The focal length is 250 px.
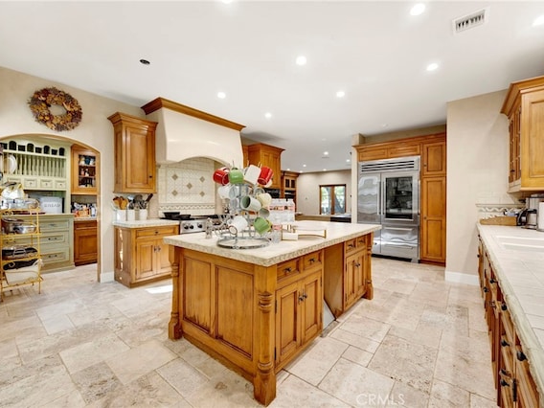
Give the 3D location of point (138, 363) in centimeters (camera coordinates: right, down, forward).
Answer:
(-99, 118, 184)

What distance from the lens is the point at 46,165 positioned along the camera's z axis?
4884mm

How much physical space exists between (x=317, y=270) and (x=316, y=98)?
2.65 metres

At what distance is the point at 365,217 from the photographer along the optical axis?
534 centimetres

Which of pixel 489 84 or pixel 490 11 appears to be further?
pixel 489 84

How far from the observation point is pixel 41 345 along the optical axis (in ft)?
6.83

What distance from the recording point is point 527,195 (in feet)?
10.5

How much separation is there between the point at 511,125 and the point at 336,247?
9.43ft

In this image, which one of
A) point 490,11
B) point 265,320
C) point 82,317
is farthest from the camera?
point 82,317

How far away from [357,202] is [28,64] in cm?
556

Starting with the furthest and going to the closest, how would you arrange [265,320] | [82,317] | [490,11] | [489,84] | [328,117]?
[328,117], [489,84], [82,317], [490,11], [265,320]

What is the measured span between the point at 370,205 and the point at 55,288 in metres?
5.54

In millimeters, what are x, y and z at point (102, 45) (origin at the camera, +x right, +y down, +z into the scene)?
(-1652, -1553, 2446)

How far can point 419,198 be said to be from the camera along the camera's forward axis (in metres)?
4.73

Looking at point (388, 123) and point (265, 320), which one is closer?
point (265, 320)

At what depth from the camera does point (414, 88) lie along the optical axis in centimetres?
326

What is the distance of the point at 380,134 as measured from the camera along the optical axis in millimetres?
5537

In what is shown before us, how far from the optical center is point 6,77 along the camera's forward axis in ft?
9.53

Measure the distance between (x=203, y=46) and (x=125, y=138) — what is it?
197 centimetres

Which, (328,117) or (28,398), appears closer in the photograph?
(28,398)

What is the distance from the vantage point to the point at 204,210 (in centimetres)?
498

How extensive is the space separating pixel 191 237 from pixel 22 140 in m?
4.79

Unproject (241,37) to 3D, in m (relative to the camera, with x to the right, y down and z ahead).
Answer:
(-0.28, -1.54, 2.29)
